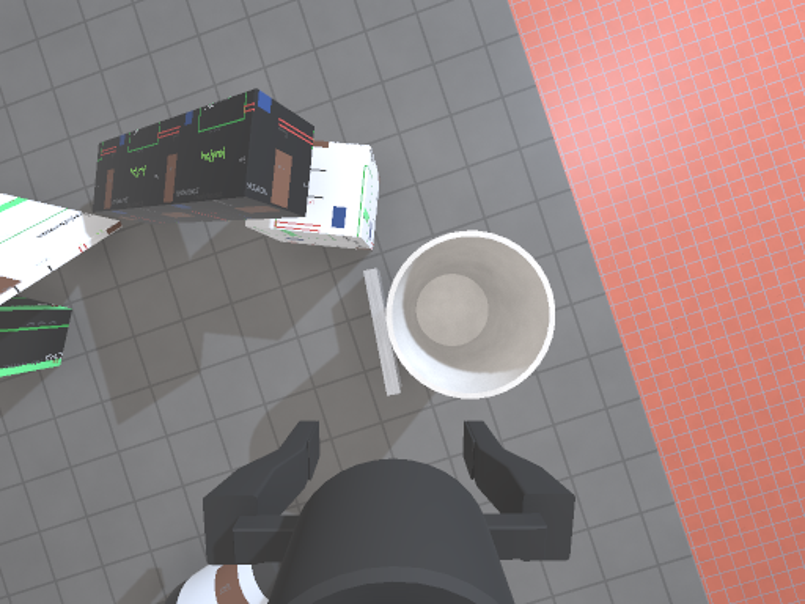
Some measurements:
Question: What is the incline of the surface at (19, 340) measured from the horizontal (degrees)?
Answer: 90

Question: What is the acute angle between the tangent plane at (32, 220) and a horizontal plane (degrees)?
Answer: 48

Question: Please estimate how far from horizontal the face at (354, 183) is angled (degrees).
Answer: 0

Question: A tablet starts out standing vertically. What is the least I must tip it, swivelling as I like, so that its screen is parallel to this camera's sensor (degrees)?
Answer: 88

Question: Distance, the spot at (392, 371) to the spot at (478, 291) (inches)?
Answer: 4

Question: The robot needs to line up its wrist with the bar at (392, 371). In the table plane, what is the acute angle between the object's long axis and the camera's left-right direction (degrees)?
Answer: 79

